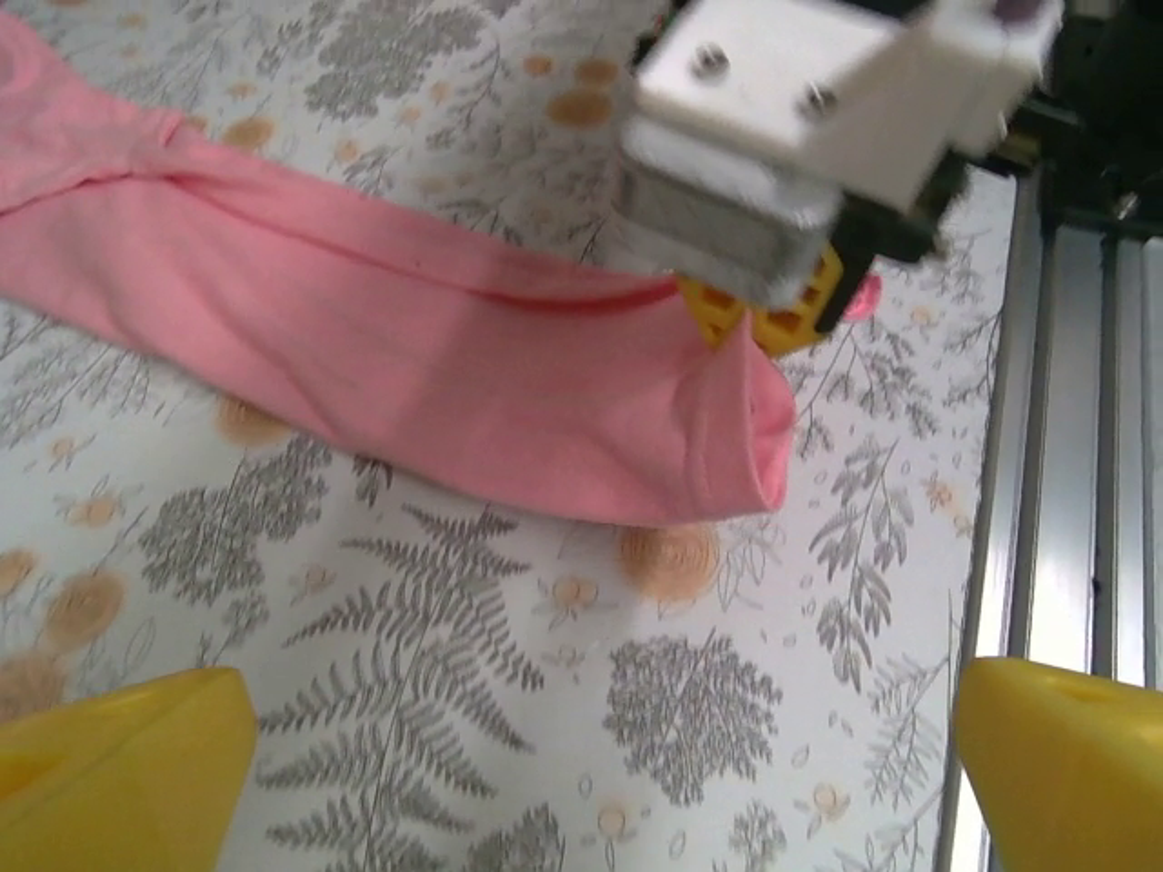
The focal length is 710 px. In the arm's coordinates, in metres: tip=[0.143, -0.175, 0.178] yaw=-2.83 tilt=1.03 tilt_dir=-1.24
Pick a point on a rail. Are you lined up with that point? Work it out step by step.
Rail: at (1063, 402)
Spot straight below the gripper: (615, 813)
Gap right in the image ≈ 0.205 m
Gap up in the image ≈ 0.161 m
Image right, in the arm's axes = (cos(yaw), sin(yaw)) = (cos(-2.83), sin(-2.83)) = (-0.952, -0.307)
Image up, in the arm's axes = (-sin(yaw), cos(yaw)) = (0.307, -0.952)
Move = gap right × image right + gap up × image up = 0.205 × (-0.952, -0.307) + 0.161 × (0.307, -0.952) = (-0.146, -0.216) m
New position = tip + move = (0.143, -0.175) + (-0.146, -0.216) = (-0.003, -0.391) m
Length of the move = √((-0.146)² + (-0.216)²) = 0.261 m
Lined up (within 0.02 m)? 0.261 ≥ 0.02, so no
